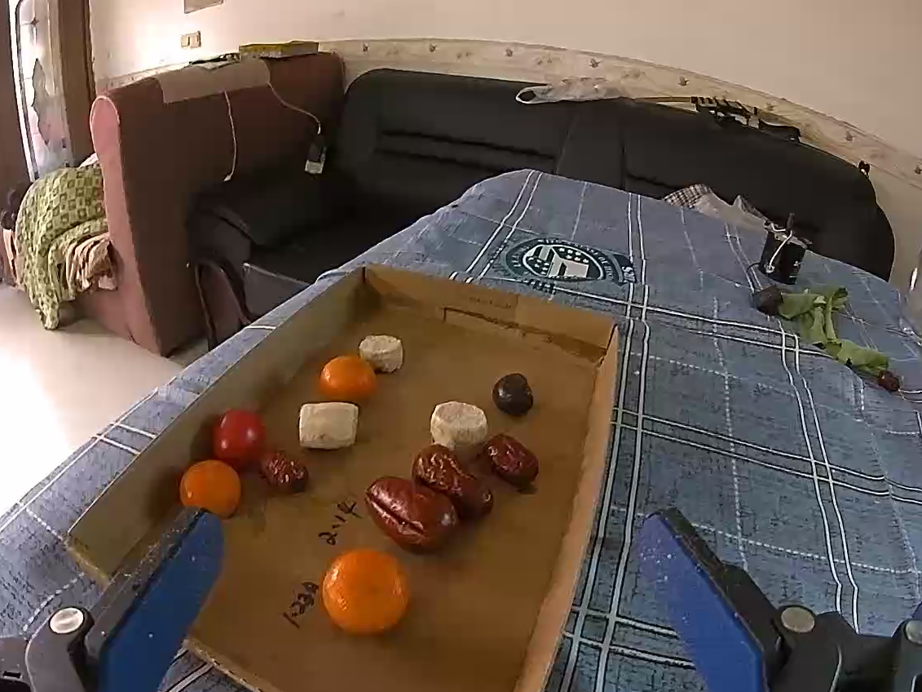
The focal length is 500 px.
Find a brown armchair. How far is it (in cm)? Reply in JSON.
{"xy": [189, 175], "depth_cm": 131.7}
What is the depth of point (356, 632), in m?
0.18
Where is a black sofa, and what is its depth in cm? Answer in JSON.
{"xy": [597, 141], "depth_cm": 127.7}
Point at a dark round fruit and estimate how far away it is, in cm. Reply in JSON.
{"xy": [513, 393], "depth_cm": 30.5}
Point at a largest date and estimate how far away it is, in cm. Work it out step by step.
Position in the image: (410, 512)
Edges: (395, 542), (422, 486)
Size in the image = sqrt((422 - 395)**2 + (542 - 486)**2) = 62 px
True size ~ 2.8 cm
Distance from the camera = focal length * true size / size in the image = 500 * 2.8 / 62 = 22.6 cm
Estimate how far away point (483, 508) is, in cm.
23.5
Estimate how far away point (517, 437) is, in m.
0.29
